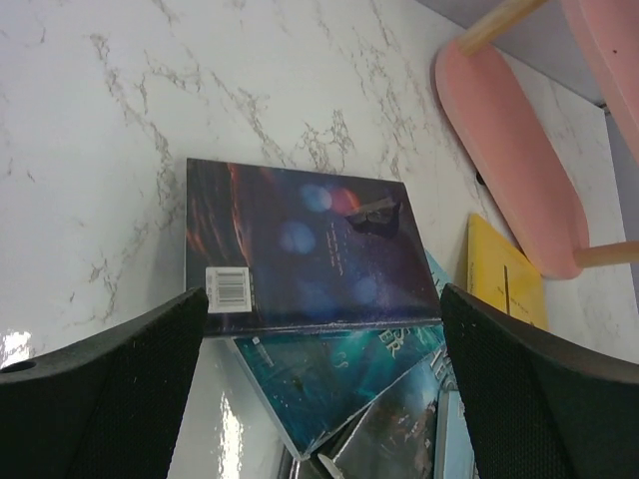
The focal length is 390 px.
If a box is put right beside the dark blue book at x=296, y=251 on its right-hand side in the picture, is it horizontally closer to the yellow book at x=504, y=279 than the dark blue book at x=296, y=251 is?
yes
When pixel columns are numbered from the left, which object has the smaller column index, the yellow book at x=504, y=279 or the teal book at x=314, y=381?
the teal book
